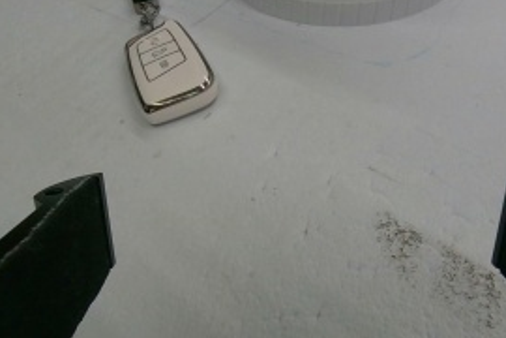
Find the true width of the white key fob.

Approx. 3.6 cm.

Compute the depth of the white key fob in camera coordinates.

Approx. 20.6 cm.

